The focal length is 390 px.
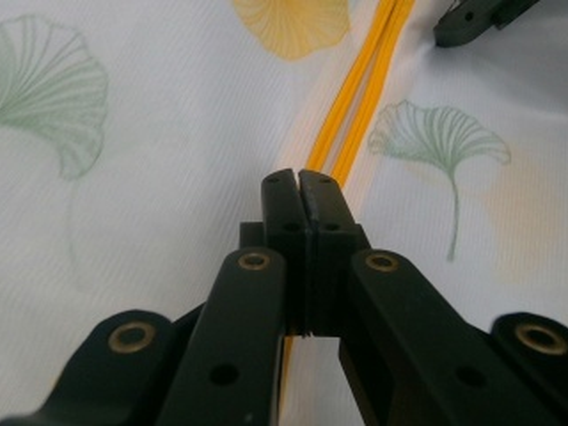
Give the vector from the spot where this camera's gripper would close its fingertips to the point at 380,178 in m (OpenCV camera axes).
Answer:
(0.028, -0.014, 0.024)

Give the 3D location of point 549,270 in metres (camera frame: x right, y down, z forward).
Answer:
(0.097, 0.021, 0.143)

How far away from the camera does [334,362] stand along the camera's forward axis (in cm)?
10.9

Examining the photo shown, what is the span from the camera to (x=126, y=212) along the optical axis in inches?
4.26

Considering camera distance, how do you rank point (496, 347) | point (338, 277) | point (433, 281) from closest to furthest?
1. point (496, 347)
2. point (338, 277)
3. point (433, 281)

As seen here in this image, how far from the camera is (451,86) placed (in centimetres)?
15.4

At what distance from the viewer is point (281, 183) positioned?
97 millimetres

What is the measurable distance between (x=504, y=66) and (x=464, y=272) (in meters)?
0.09

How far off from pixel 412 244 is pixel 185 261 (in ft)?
0.24

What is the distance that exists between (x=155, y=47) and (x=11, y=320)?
91 mm

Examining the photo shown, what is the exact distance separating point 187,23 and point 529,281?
0.15 metres

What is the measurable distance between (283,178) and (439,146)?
75 millimetres

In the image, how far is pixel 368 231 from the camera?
128 mm

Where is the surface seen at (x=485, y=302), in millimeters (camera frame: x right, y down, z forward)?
(68, 30, 132)

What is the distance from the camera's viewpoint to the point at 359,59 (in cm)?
14.7

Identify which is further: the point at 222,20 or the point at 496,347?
the point at 222,20

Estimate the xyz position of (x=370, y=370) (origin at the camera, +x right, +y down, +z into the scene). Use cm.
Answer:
(1.5, 2.8, 7.0)

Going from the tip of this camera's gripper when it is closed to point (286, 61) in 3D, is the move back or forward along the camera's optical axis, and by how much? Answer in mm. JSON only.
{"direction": "forward", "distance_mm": 27}

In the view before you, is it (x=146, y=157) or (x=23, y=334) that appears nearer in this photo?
(x=23, y=334)

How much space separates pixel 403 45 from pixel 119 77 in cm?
10.7

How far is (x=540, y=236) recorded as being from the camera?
5.75 inches

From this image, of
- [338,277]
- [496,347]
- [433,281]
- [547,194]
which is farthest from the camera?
[547,194]

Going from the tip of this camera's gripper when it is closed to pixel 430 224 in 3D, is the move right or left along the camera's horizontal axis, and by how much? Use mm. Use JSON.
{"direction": "right", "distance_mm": 45}

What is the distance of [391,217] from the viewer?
13.2 cm

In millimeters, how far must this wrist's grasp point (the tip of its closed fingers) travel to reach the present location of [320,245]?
34

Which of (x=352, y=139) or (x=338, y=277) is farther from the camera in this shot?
(x=352, y=139)

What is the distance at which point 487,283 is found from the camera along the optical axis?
0.14m
